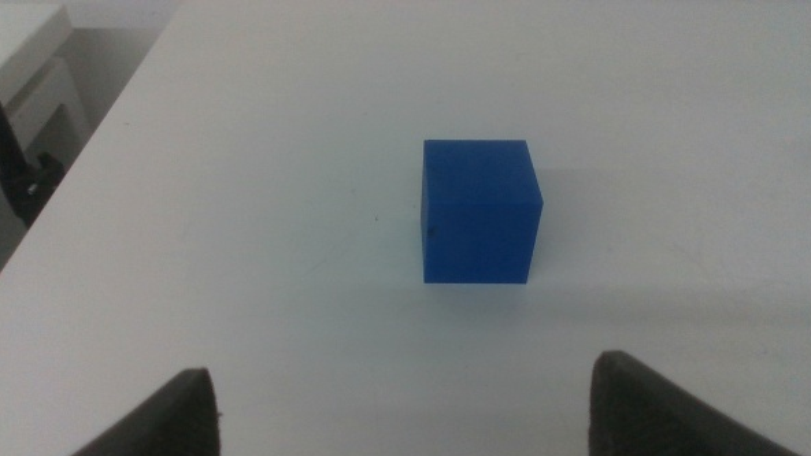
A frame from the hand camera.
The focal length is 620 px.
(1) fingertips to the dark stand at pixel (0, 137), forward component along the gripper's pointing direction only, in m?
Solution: 0.335 m
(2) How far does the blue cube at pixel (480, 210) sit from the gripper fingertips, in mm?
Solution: 149 mm
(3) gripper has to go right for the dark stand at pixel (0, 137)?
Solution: no
